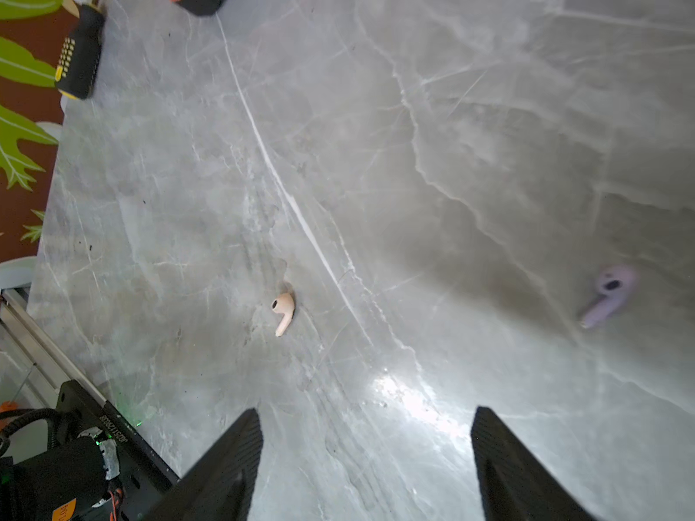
distance camera to point column 277, row 460 (cm): 23.2
point column 350, row 34 depth (cm): 20.8
point column 559, row 301 depth estimate (cm): 15.2
